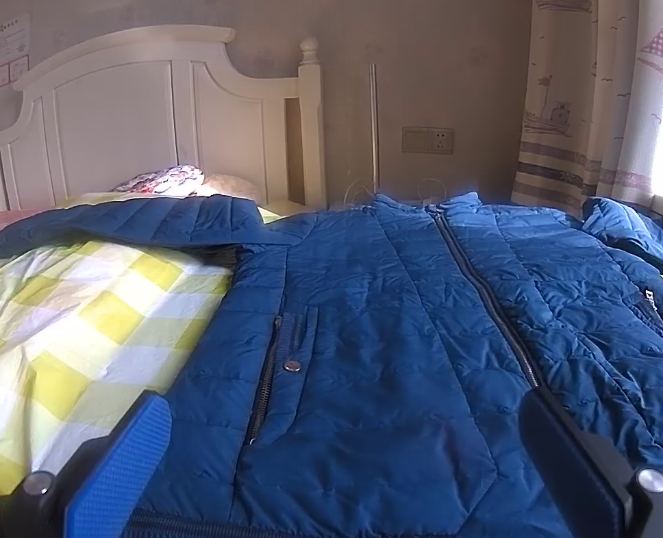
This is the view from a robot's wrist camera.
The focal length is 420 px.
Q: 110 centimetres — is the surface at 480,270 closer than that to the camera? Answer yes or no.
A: yes
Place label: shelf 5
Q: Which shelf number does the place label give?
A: Shelf 5
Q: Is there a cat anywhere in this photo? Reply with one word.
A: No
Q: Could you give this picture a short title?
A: Blue jacket laid on a bed
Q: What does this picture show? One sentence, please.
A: A blue quilted jacket is spread out on a bed with checked bedding and a white headboard, with two gripper fingers in the foreground.
